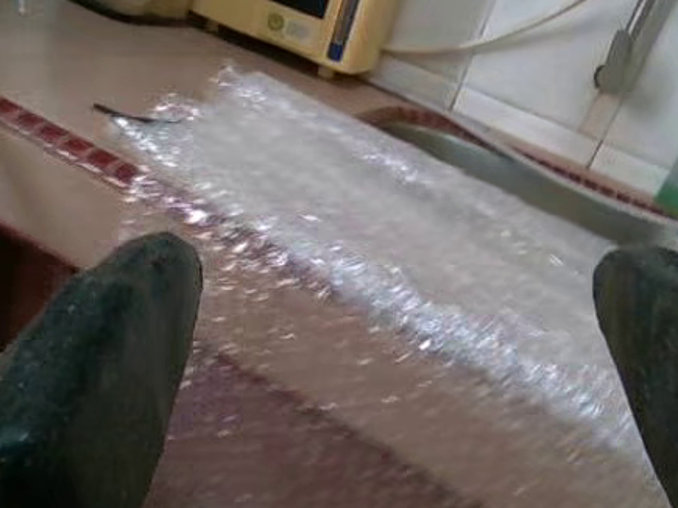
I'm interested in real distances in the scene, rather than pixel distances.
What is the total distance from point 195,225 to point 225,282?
0.114ft

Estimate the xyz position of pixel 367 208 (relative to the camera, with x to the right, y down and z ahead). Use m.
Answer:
(0.016, -0.026, 0.346)

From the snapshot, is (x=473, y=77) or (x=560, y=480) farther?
(x=473, y=77)

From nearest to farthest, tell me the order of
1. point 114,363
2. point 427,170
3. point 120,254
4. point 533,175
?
point 114,363
point 120,254
point 427,170
point 533,175

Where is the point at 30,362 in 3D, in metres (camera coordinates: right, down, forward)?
(-0.031, 0.011, 0.062)

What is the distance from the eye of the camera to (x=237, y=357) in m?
0.331

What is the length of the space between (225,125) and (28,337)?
0.348 meters

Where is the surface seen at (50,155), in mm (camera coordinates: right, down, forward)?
(-169, -58, 357)

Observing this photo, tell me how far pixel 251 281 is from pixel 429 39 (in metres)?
0.595

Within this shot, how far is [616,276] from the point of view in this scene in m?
0.092

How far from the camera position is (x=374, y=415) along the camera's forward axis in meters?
0.300

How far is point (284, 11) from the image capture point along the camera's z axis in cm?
68.7

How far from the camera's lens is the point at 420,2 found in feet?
2.616

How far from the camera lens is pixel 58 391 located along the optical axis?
0.060 meters

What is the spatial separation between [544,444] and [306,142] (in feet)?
0.754

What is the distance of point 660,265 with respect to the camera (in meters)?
0.087

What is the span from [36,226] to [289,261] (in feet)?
0.579

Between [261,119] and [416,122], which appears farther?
[416,122]

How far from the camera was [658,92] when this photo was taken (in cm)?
72.8

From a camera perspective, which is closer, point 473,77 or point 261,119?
point 261,119

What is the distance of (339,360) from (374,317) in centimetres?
2.9

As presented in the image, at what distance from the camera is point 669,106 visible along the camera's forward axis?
728 millimetres

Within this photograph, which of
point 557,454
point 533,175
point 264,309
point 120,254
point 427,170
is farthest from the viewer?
point 533,175
